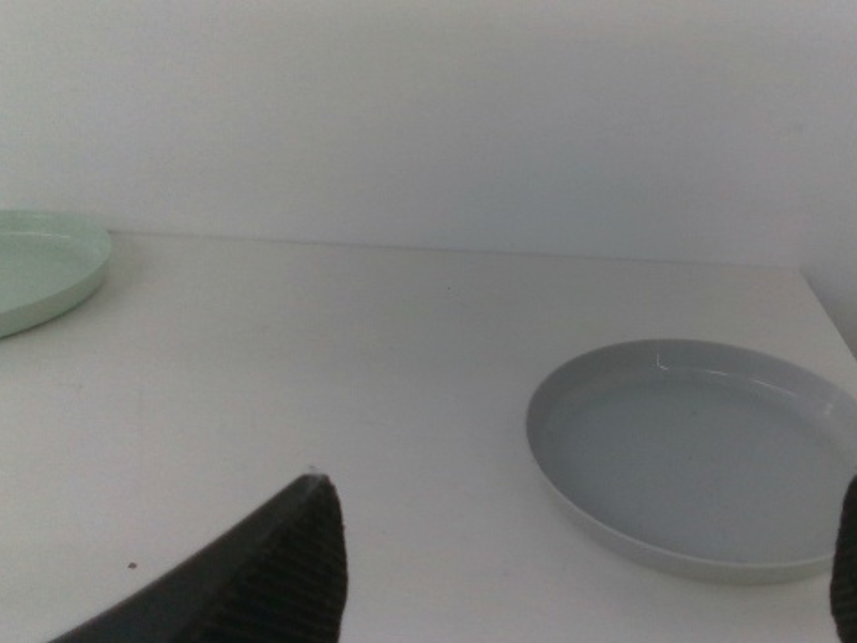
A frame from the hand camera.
How far do the arm's fingertips sit from the grey bowl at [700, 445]?
Answer: About 31.4 cm from the grey bowl.
